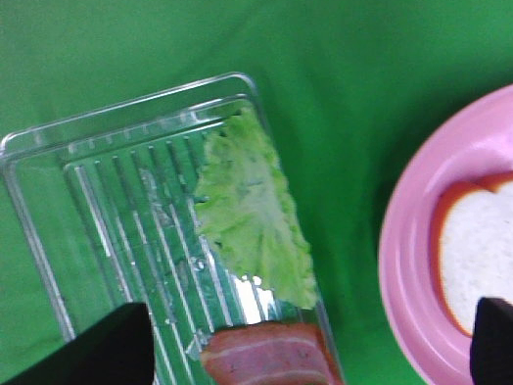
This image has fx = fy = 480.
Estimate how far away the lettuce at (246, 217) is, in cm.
29.1
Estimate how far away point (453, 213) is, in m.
0.28
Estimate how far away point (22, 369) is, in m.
0.31
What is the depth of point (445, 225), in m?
0.28
